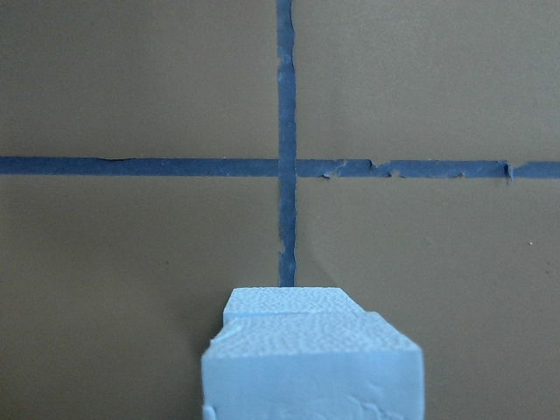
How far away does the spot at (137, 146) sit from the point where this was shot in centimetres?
22.4 centimetres
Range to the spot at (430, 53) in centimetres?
23.0 centimetres
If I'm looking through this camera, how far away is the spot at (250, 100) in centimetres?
22.6 centimetres
